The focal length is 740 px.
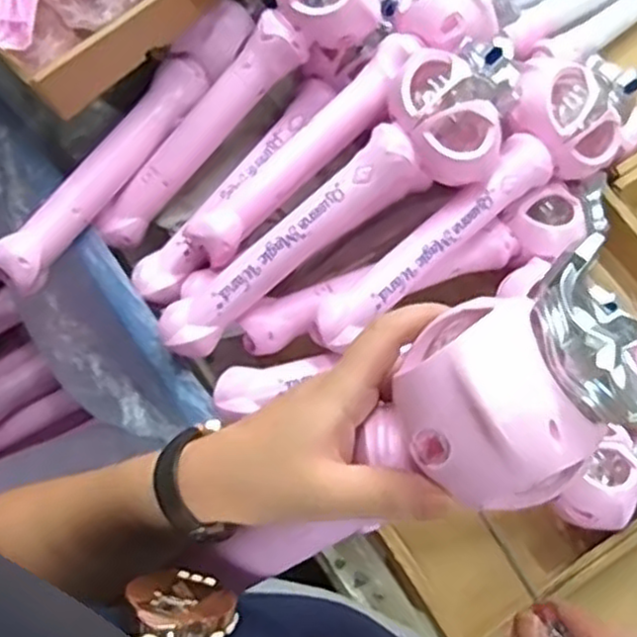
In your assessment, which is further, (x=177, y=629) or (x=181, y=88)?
(x=181, y=88)

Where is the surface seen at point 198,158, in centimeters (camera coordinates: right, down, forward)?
(-10.7, -14.1, 71.7)

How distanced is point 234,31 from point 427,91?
20.8 centimetres

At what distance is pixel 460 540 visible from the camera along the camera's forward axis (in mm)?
652

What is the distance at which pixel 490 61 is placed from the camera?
620mm

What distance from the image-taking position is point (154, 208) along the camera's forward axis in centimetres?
73.0

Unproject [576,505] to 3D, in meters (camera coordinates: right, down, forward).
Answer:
(0.223, 0.162, 0.608)

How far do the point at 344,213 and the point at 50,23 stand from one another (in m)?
0.282

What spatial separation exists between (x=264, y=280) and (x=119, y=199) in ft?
0.570

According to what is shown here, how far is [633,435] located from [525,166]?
25.5 centimetres

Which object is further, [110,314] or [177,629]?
[110,314]

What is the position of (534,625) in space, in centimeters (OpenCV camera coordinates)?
(9.5, 13.6, 30.6)

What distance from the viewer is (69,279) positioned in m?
0.714

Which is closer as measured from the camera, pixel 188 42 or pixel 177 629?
pixel 177 629

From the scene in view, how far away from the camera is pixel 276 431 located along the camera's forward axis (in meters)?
0.312

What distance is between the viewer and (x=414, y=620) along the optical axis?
63.6 centimetres

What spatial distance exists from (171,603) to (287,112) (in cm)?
53.5

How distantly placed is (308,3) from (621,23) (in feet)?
1.215

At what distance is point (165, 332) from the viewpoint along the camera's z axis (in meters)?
0.631

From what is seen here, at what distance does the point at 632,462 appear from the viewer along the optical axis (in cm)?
59.7

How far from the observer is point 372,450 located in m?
0.315
